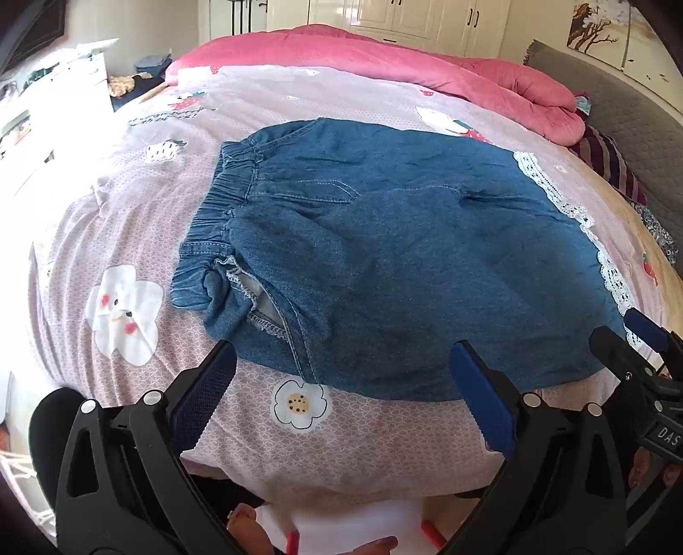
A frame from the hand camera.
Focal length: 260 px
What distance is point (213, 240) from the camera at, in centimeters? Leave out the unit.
16.1
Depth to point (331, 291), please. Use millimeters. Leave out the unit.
140
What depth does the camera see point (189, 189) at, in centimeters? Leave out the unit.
22.6
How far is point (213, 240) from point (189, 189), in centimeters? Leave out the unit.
11.3
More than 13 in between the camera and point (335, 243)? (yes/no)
No.
